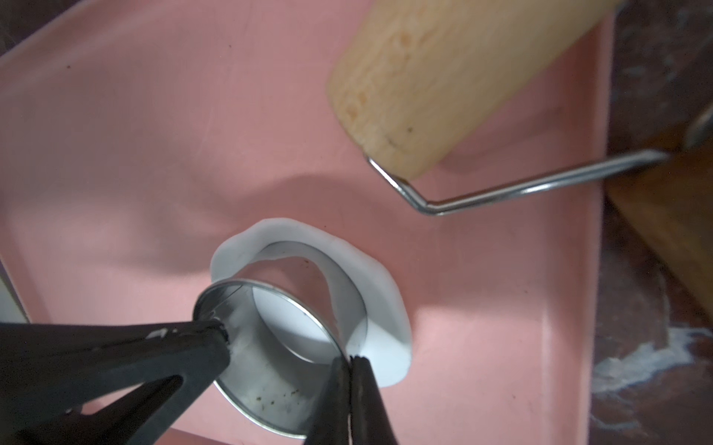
camera-to-cutter at pixel [266, 377] distance (cm):
12.0
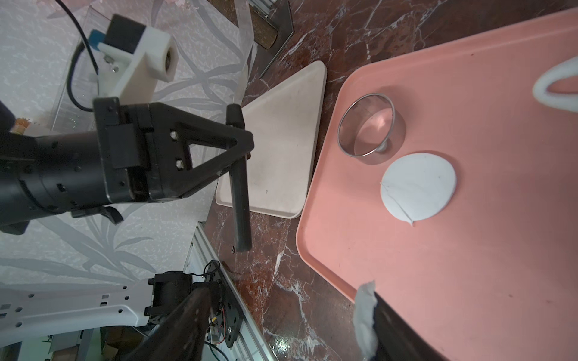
camera-to-point at [513, 256] distance (cm):
14.9
